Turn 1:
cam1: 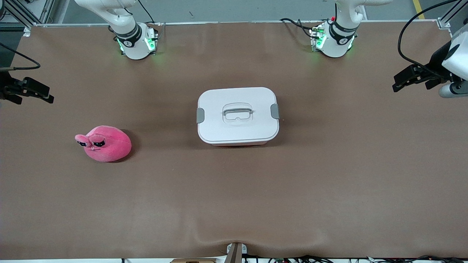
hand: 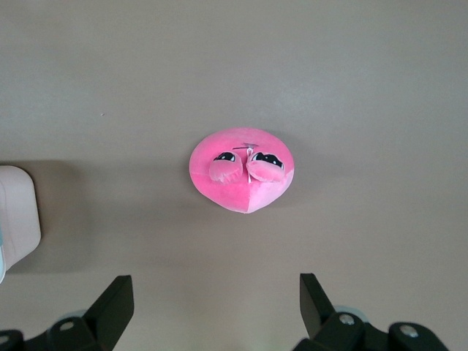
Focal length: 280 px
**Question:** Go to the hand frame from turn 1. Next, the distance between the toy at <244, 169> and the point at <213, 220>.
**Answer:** approx 8.7 in

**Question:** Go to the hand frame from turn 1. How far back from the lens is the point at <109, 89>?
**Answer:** The depth is 22.6 in.

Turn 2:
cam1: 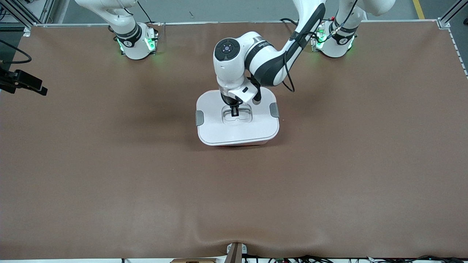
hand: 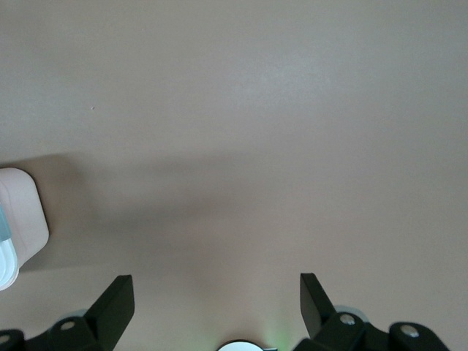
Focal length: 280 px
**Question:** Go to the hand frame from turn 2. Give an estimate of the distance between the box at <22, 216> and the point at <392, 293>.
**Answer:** My estimate is 32.7 in.

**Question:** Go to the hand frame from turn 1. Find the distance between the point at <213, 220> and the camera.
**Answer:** 24.3 in from the camera.

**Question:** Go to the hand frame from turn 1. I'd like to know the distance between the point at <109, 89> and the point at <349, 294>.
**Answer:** Close to 26.9 in.

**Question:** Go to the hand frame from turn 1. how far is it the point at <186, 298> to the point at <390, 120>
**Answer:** About 23.2 in, straight-line.

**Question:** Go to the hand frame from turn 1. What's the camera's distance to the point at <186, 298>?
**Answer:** About 25.6 in from the camera.

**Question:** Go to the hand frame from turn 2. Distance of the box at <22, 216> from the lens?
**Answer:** Approximately 21.5 in.

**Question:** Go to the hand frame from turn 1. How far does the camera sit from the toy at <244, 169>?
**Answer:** It's roughly 17.1 in from the lens.

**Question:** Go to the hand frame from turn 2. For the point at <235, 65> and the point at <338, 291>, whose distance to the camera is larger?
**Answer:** Looks like the point at <338, 291>.

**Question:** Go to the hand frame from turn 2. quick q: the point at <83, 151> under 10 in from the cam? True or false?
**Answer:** False.

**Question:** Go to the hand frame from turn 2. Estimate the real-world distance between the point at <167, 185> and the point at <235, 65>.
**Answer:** Roughly 11.4 in in a straight line.

